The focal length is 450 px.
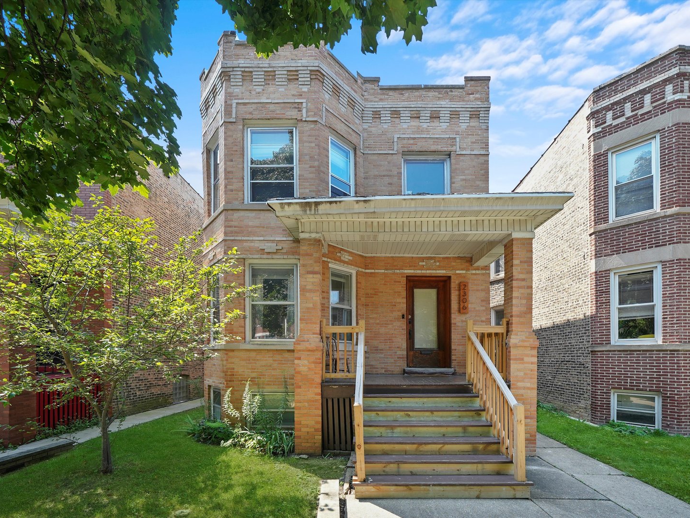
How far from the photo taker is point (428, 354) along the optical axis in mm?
9944

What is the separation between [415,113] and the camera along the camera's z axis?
10687 mm

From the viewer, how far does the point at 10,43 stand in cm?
358

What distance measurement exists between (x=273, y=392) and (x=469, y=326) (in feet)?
13.1

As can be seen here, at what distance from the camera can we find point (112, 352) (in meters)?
6.03

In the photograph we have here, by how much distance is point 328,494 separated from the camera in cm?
549

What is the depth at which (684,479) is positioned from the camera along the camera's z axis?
611 centimetres

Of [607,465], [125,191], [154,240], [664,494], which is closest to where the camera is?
[664,494]

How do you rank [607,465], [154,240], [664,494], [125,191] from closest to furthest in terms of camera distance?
[664,494], [607,465], [154,240], [125,191]

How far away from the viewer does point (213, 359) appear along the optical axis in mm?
9580

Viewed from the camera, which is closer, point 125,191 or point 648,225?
point 648,225

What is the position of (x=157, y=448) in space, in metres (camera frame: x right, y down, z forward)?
(-3.27, 3.31, 7.90)

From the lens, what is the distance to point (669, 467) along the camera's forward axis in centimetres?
666

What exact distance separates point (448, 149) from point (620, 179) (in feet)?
13.2

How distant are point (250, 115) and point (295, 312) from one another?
4.20 meters

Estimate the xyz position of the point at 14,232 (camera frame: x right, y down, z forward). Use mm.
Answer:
(-4755, -382, 6515)

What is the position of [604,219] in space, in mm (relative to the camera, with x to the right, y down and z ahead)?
(6083, -915, 10613)

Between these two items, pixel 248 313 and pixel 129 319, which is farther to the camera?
pixel 248 313

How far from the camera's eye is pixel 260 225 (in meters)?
9.25

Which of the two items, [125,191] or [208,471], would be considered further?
[125,191]

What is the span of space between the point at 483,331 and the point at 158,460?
5.56m

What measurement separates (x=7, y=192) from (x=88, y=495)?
13.2 ft

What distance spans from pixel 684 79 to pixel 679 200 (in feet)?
8.34
